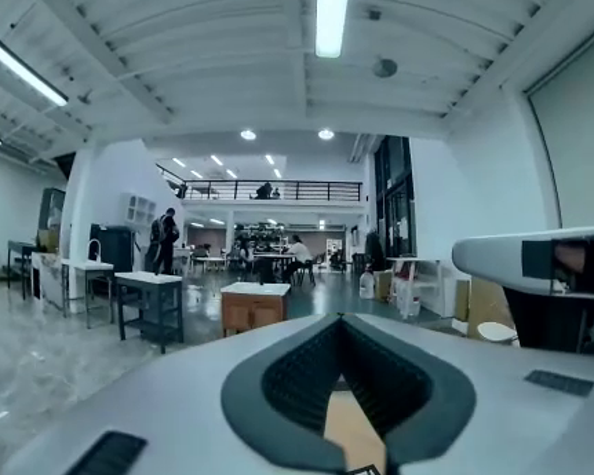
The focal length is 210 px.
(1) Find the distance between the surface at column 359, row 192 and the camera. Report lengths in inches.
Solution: 183.9
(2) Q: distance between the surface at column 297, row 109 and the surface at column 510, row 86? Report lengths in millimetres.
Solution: 2320
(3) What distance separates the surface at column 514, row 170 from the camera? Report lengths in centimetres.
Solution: 113.6
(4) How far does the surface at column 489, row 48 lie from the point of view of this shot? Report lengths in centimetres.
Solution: 86.0
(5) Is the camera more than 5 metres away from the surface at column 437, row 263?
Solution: No
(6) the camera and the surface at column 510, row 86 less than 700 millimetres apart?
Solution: No
